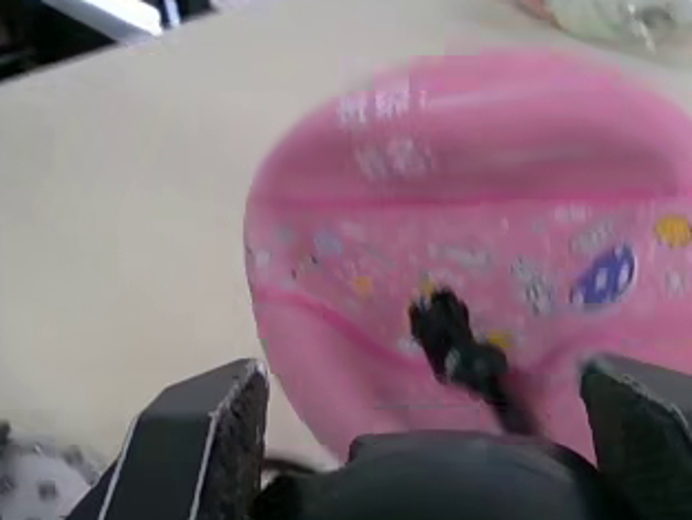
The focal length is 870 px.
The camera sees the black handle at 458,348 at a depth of 267 millimeters.
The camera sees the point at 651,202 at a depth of 266 millimeters.
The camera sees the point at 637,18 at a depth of 628 millimeters.
